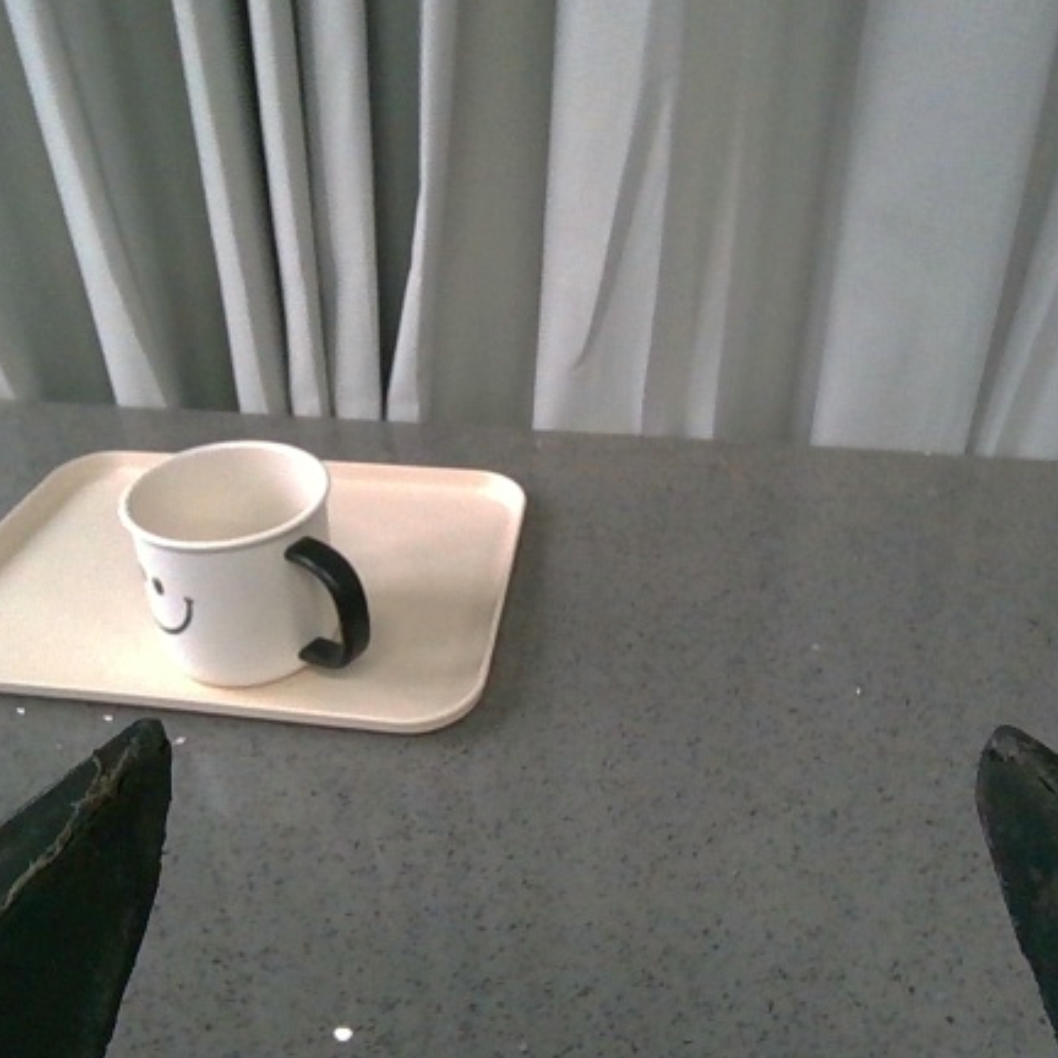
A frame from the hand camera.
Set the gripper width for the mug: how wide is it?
3.1 in
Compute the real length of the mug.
4.8 in
